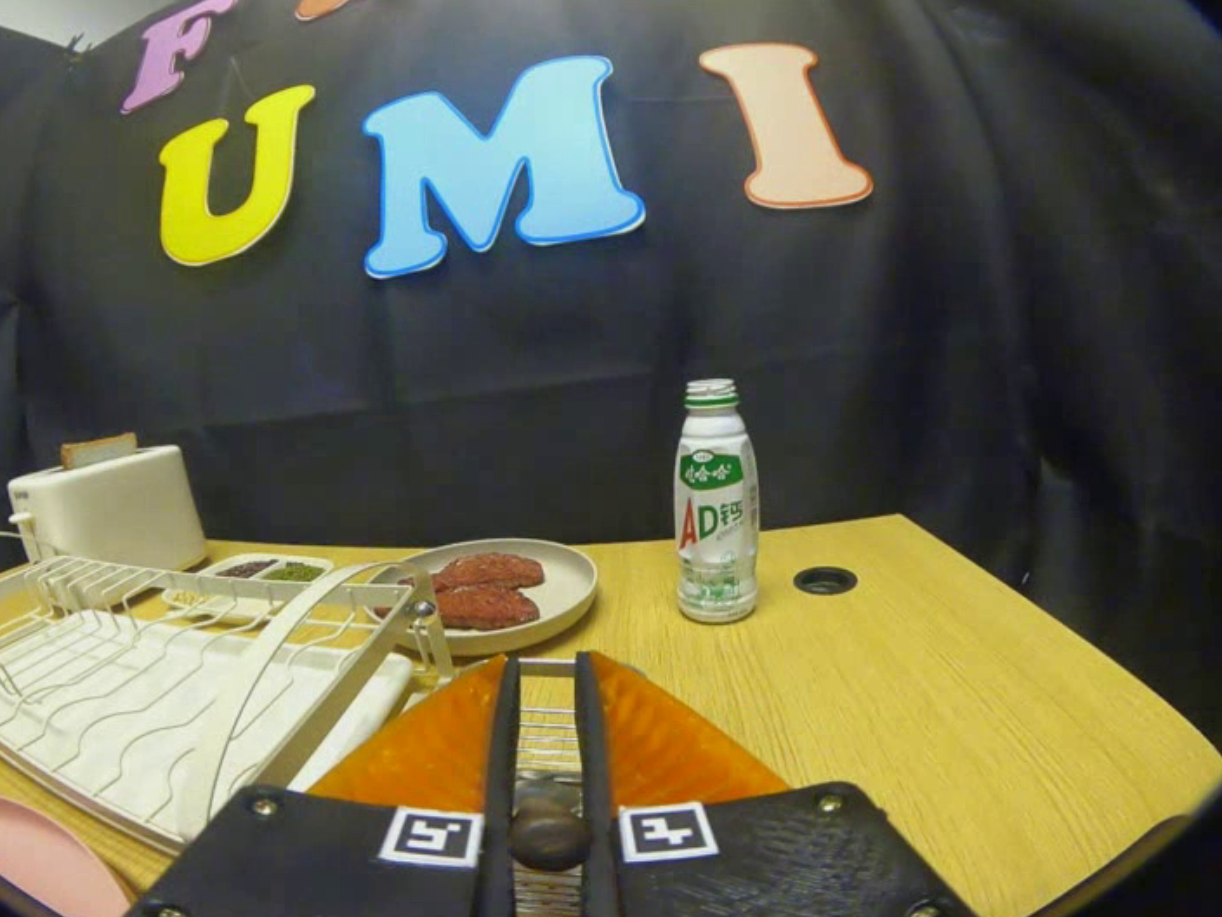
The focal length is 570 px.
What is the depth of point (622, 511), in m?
0.637
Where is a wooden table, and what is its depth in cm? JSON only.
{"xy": [986, 695], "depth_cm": 20.8}
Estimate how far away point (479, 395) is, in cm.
65.4
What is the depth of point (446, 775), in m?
0.086
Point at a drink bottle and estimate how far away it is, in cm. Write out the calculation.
Location: (716, 502)
Endpoints: (674, 501), (759, 501)
Apparent size = 759 - 674 = 85 px
Actual size ≈ 6.0 cm
Depth = focal length × actual size / apparent size = 570 × 6.0 / 85 = 40.2 cm
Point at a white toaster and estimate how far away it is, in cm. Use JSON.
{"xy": [111, 506], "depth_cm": 46.5}
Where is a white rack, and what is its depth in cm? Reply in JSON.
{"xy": [118, 667], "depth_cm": 30.9}
